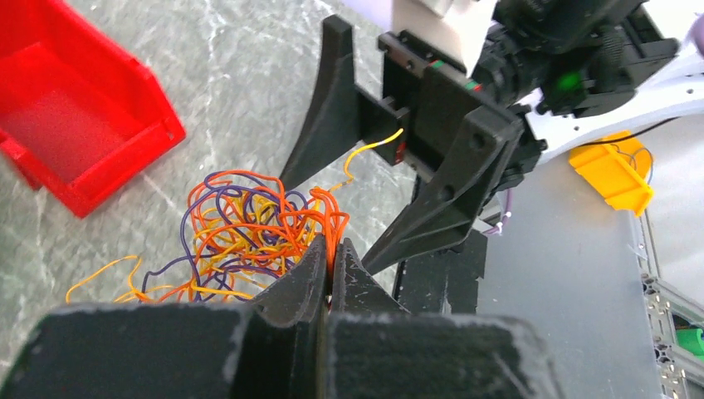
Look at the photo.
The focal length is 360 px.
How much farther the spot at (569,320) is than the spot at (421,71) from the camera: 33.7 centimeters.
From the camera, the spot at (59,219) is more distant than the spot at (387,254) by 9.2 centimeters.
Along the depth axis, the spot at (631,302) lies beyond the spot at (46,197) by 32.1 centimeters.
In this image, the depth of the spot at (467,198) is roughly 20.8 centimeters.
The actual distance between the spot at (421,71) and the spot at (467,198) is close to 7.6 centimeters.
